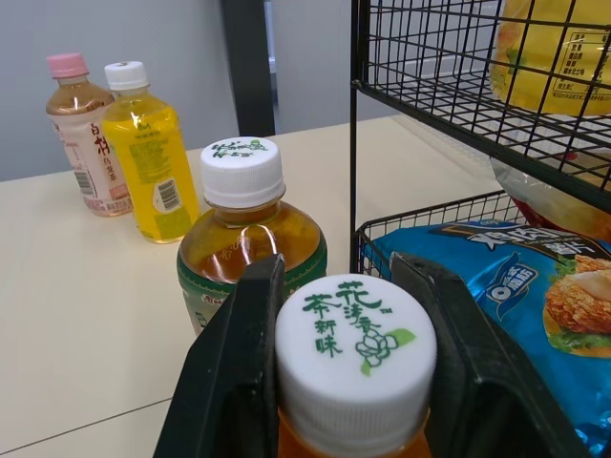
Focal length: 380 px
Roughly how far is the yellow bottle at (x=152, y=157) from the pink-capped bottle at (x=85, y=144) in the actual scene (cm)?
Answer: 9.7cm
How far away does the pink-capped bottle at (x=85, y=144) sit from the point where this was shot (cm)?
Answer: 34.8cm
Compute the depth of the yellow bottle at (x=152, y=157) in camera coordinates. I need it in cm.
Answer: 30.2cm
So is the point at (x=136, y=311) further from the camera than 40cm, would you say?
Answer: No
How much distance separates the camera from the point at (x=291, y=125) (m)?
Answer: 0.734m
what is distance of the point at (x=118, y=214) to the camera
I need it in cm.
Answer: 39.3cm
